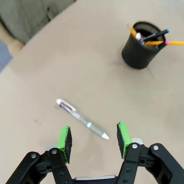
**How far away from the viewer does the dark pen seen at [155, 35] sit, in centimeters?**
~27.1 cm

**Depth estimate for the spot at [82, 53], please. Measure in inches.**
~13.6 in

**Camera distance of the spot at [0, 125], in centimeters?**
~28.3 cm

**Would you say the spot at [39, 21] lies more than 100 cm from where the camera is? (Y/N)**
N

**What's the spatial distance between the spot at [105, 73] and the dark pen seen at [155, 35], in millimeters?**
~150 mm

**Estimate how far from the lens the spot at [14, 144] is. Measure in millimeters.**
~276 mm

